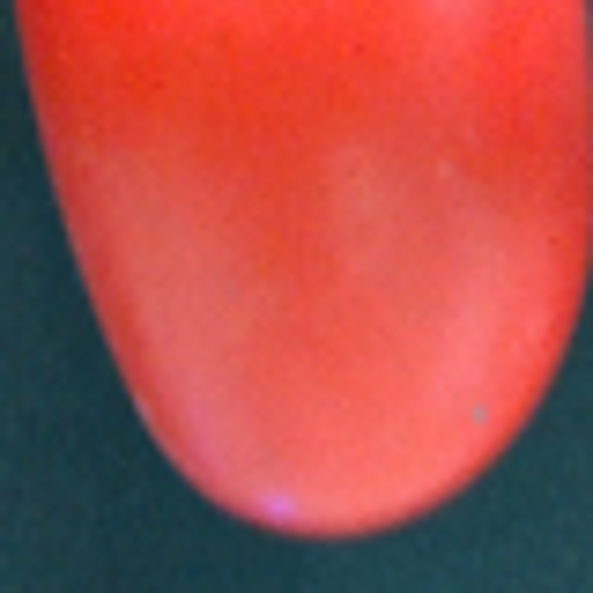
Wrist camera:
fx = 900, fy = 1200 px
Looking at pixel (63, 448) and the red sausage at pixel (300, 137), the camera sits closer to the red sausage at pixel (300, 137).
Seen from the camera, of pixel (48, 381) and pixel (144, 11) the further one is pixel (48, 381).
The straight-line distance between the red sausage at pixel (300, 137) and pixel (48, 381) is 81 millimeters.
Pixel (337, 463) lies at a distance from pixel (196, 233) of about 20 millimeters.
Pixel (411, 129) is at a depth of 68 millimeters.
Pixel (196, 233) has a depth from the camera of 71 millimeters.
Pixel (337, 463) sits 78 millimeters from the camera.
Pixel (581, 92) is at a depth of 75 millimeters.
